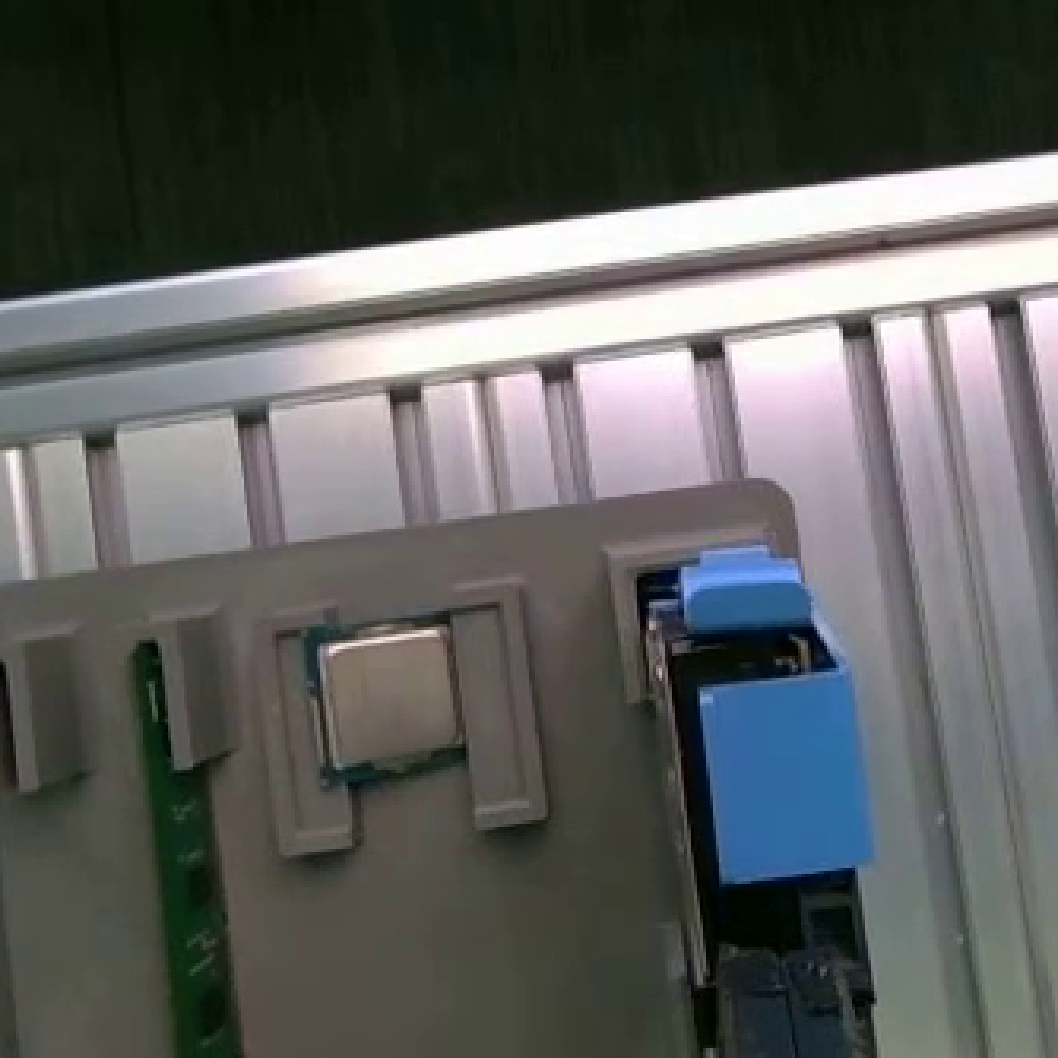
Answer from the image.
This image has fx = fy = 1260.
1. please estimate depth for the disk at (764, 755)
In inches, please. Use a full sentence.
Looking through the camera, the disk at (764, 755) is about 6.5 in away.
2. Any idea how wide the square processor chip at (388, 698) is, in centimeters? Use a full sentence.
The square processor chip at (388, 698) has a width of 3.3 cm.
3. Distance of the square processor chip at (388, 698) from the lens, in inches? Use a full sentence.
The square processor chip at (388, 698) appears at a camera distance of 11.9 in.
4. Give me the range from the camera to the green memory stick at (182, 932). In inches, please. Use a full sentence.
The camera is separated from the green memory stick at (182, 932) by 11.3 in.
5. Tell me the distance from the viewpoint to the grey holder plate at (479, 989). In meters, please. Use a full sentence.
Looking through the camera, the grey holder plate at (479, 989) is about 0.309 m away.
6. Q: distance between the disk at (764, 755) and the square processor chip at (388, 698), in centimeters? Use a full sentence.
The distance of the disk at (764, 755) from the square processor chip at (388, 698) is about 16.3 cm.
